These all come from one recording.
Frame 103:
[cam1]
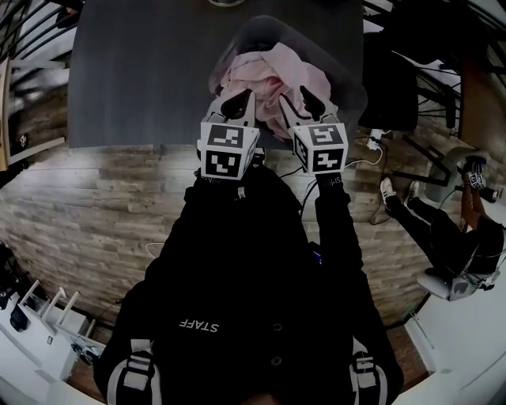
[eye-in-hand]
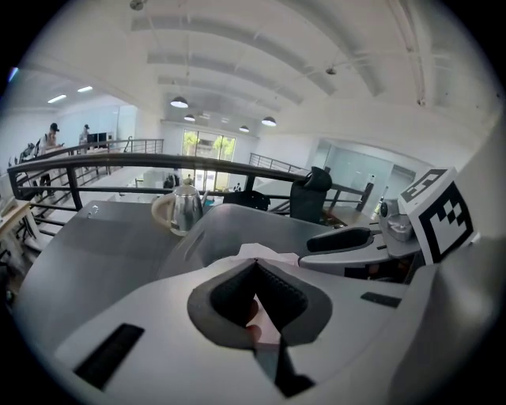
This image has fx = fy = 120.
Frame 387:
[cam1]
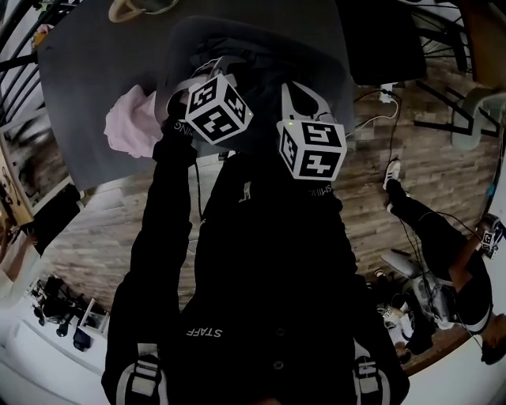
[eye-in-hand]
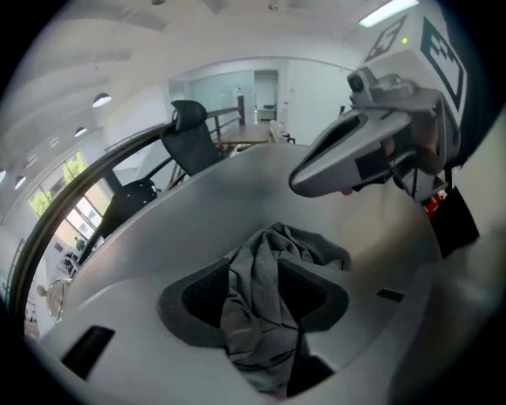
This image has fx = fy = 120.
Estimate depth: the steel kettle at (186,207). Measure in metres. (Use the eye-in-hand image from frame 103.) 0.42 meters
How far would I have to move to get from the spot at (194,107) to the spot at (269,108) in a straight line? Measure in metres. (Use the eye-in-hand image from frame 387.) 6.80 meters
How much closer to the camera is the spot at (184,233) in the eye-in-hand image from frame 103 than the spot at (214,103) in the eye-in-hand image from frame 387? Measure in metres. 3.28 meters
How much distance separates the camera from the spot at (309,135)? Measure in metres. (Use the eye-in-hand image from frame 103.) 3.78 meters
